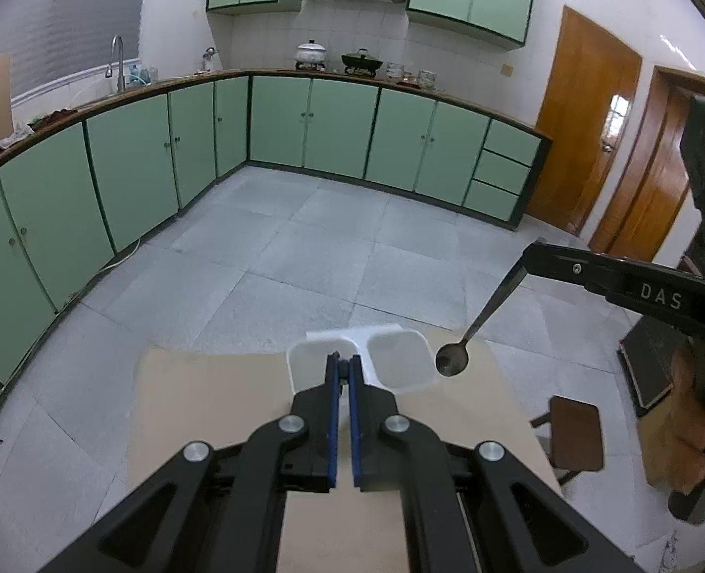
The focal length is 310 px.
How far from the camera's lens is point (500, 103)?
1.908m

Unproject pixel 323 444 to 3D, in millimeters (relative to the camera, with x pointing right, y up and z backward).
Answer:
(-7, -42, -73)

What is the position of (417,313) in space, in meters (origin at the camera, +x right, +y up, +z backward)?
(0.275, -0.113, -1.272)

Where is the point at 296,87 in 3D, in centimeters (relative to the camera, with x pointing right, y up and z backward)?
(-37.2, 136.2, -174.0)

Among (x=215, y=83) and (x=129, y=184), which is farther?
(x=215, y=83)

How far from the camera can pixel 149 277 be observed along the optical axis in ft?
3.822

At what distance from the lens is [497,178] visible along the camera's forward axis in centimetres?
183.6

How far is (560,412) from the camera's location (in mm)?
718

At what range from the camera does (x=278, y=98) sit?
180.7 cm

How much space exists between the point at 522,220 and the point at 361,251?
166.3 centimetres

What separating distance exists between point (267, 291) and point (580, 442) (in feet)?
4.217

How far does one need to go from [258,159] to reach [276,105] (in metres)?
0.477

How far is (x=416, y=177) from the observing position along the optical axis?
1998mm

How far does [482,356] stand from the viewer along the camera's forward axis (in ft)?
1.589

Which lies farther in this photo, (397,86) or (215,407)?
(397,86)

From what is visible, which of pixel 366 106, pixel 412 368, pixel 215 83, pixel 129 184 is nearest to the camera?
pixel 412 368

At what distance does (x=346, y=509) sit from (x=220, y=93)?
2078mm

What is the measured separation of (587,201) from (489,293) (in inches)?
73.99

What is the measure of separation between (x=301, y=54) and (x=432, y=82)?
3.144ft

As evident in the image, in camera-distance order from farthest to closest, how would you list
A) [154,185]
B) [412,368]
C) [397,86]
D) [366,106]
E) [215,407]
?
[366,106] > [397,86] > [154,185] > [215,407] > [412,368]

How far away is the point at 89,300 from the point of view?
3.231 feet

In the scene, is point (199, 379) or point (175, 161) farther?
point (175, 161)

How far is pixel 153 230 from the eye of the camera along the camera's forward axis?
1424mm
